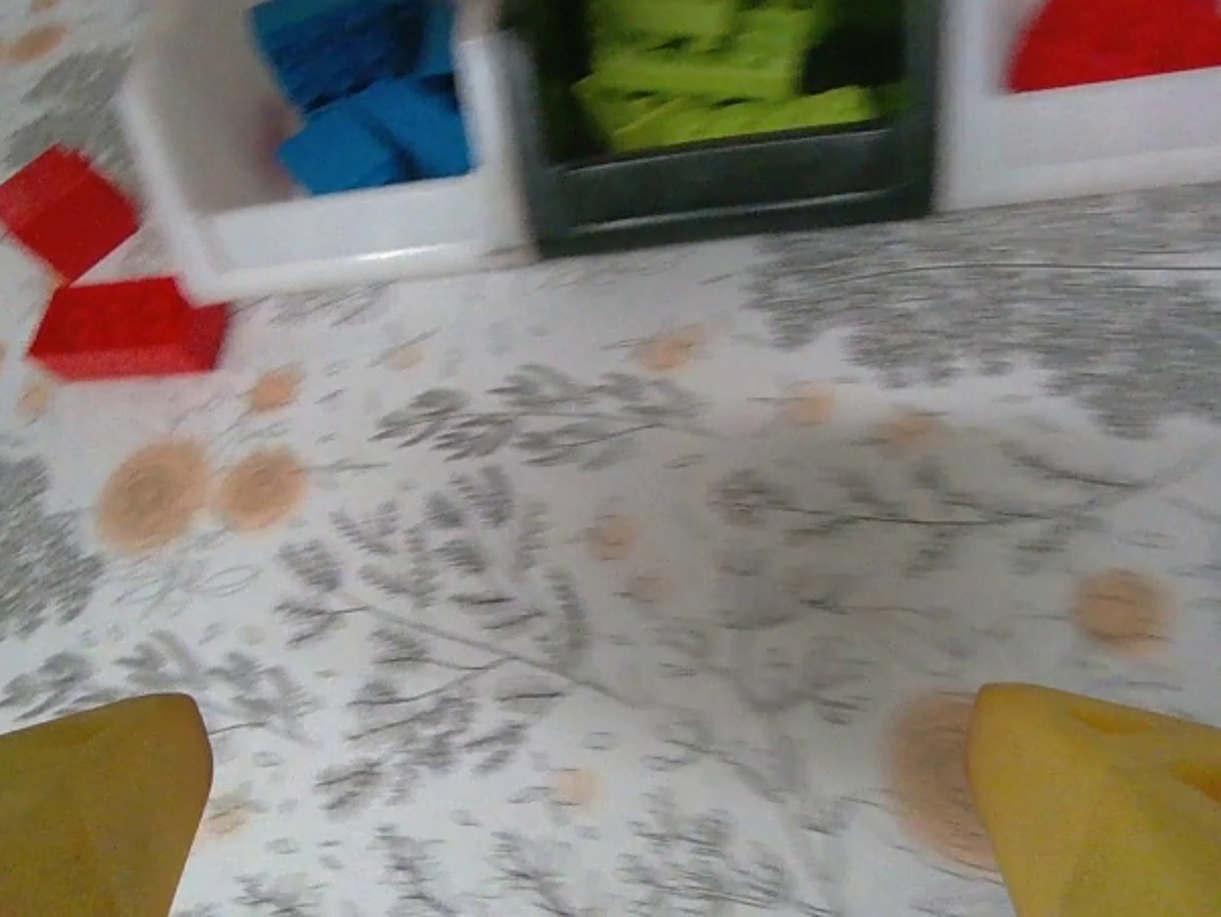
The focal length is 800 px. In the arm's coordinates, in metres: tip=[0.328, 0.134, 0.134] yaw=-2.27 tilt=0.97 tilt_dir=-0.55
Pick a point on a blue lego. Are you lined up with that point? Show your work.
Blue lego: at (335, 155)
Where the gripper would land, going straight down: (689, 806)
Error right in the picture ≈ -0.103 m
Error up in the picture ≈ 0.208 m
Picture right, in the arm's axes = (cos(yaw), sin(yaw)) = (cos(-2.27), sin(-2.27)) = (-0.644, -0.765)
Picture up, in the arm's axes = (-sin(yaw), cos(yaw)) = (0.765, -0.644)
Move = error right × picture right + error up × picture up = -0.103 × (-0.644, -0.765) + 0.208 × (0.765, -0.644) = (0.225, -0.055) m
New position = tip + move = (0.328, 0.134) + (0.225, -0.055) = (0.553, 0.079) m
Distance to move = √(0.225² + (-0.055)²) = 0.232 m
Lined up (within 0.02 m)? 0.232 ≥ 0.02, so no
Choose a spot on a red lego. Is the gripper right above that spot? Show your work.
Red lego: at (55, 205)
Where the gripper would land, going straight down: (689, 806)
Error right in the picture ≈ -0.223 m
Error up in the picture ≈ 0.214 m
Picture right, in the arm's axes = (cos(yaw), sin(yaw)) = (cos(-2.27), sin(-2.27)) = (-0.644, -0.765)
Picture up, in the arm's axes = (-sin(yaw), cos(yaw)) = (0.765, -0.644)
Move = error right × picture right + error up × picture up = -0.223 × (-0.644, -0.765) + 0.214 × (0.765, -0.644) = (0.307, 0.033) m
New position = tip + move = (0.328, 0.134) + (0.307, 0.033) = (0.635, 0.167) m
Distance to move = √(0.307² + 0.033²) = 0.309 m
Lined up (within 0.02 m)? 0.309 ≥ 0.02, so no
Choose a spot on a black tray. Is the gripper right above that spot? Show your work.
Black tray: at (867, 171)
Where the gripper would land, going straight down: (689, 806)
Error right in the picture ≈ 0.068 m
Error up in the picture ≈ 0.157 m
Picture right, in the arm's axes = (cos(yaw), sin(yaw)) = (cos(-2.27), sin(-2.27)) = (-0.644, -0.765)
Picture up, in the arm's axes = (-sin(yaw), cos(yaw)) = (0.765, -0.644)
Move = error right × picture right + error up × picture up = 0.068 × (-0.644, -0.765) + 0.157 × (0.765, -0.644) = (0.076, -0.153) m
New position = tip + move = (0.328, 0.134) + (0.076, -0.153) = (0.404, -0.019) m
Distance to move = √(0.076² + (-0.153)²) = 0.171 m
Lined up (within 0.02 m)? 0.171 ≥ 0.02, so no
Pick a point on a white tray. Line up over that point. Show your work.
White tray: at (203, 110)
Where the gripper would land, going straight down: (689, 806)
Error right in the picture ≈ -0.141 m
Error up in the picture ≈ 0.214 m
Picture right, in the arm's axes = (cos(yaw), sin(yaw)) = (cos(-2.27), sin(-2.27)) = (-0.644, -0.765)
Picture up, in the arm's axes = (-sin(yaw), cos(yaw)) = (0.765, -0.644)
Move = error right × picture right + error up × picture up = -0.141 × (-0.644, -0.765) + 0.214 × (0.765, -0.644) = (0.255, -0.030) m
New position = tip + move = (0.328, 0.134) + (0.255, -0.030) = (0.583, 0.104) m
Distance to move = √(0.255² + (-0.030)²) = 0.257 m
Lined up before moving (within 0.02 m)? 0.257 ≥ 0.02, so no
